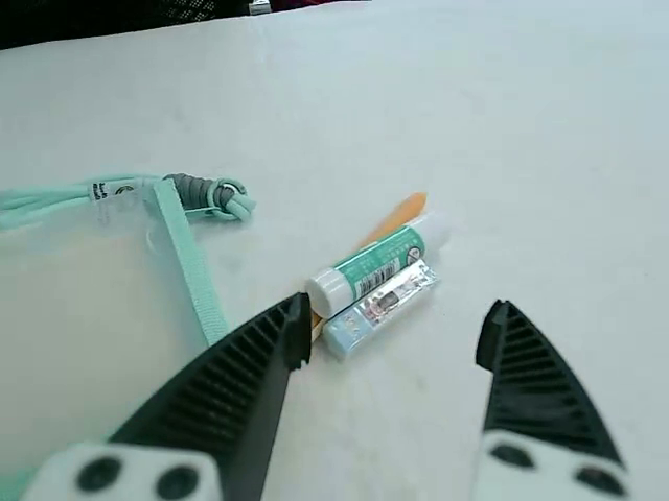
the orange stick at (396, 218) depth from viewpoint:
26 centimeters
depth of the glue stick at (371, 266):
21 centimeters
estimated depth of the small tube at (382, 303):
21 centimeters
